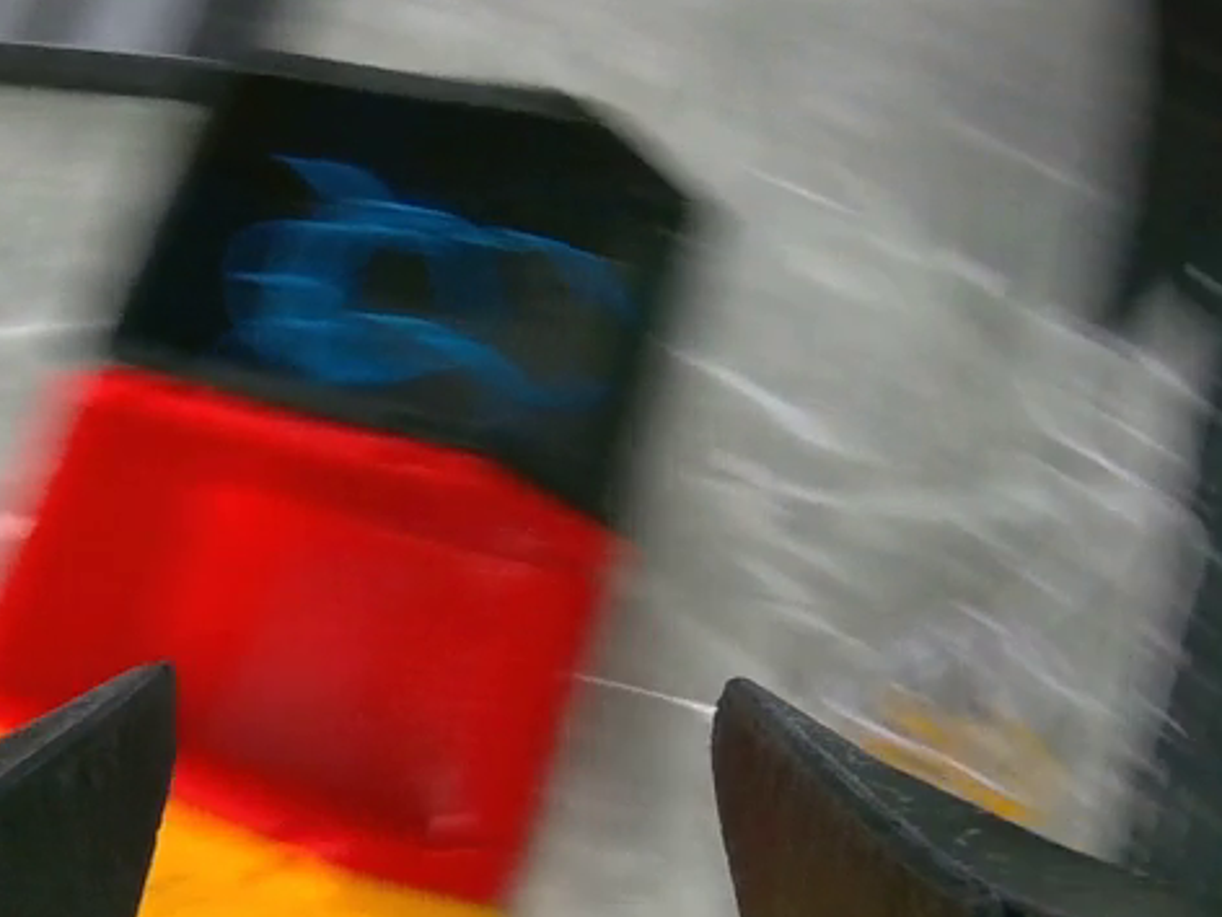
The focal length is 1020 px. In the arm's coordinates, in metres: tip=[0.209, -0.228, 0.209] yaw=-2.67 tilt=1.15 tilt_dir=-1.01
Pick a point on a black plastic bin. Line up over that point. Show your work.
Black plastic bin: at (425, 260)
Spot straight below the gripper: (594, 784)
Gap right in the image ≈ -0.057 m
Gap up in the image ≈ 0.192 m
Image right, in the arm's axes = (cos(yaw), sin(yaw)) = (cos(-2.67), sin(-2.67)) = (-0.891, -0.454)
Image up, in the arm's axes = (-sin(yaw), cos(yaw)) = (0.454, -0.891)
Move = gap right * image right + gap up * image up = -0.057 * (-0.891, -0.454) + 0.192 * (0.454, -0.891) = (0.138, -0.145) m
Goal = tip + move = (0.209, -0.228) + (0.138, -0.145) = (0.347, -0.373) m
Distance to move = sqrt(0.138^2 + (-0.145)^2) = 0.200 m
Lined up before moving (within 0.02 m)? 0.200 >= 0.02, so no
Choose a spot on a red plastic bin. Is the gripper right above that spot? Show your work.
Red plastic bin: at (368, 604)
Spot straight below the gripper: (594, 784)
Gap right in the image ≈ -0.079 m
Gap up in the image ≈ 0.063 m
Image right, in the arm's axes = (cos(yaw), sin(yaw)) = (cos(-2.67), sin(-2.67)) = (-0.891, -0.454)
Image up, in the arm's axes = (-sin(yaw), cos(yaw)) = (0.454, -0.891)
Move = gap right * image right + gap up * image up = -0.079 * (-0.891, -0.454) + 0.063 * (0.454, -0.891) = (0.099, -0.020) m
Goal = tip + move = (0.209, -0.228) + (0.099, -0.020) = (0.308, -0.248) m
Distance to move = sqrt(0.099^2 + (-0.020)^2) = 0.101 m
Lined up (within 0.02 m)? 0.101 >= 0.02, so no
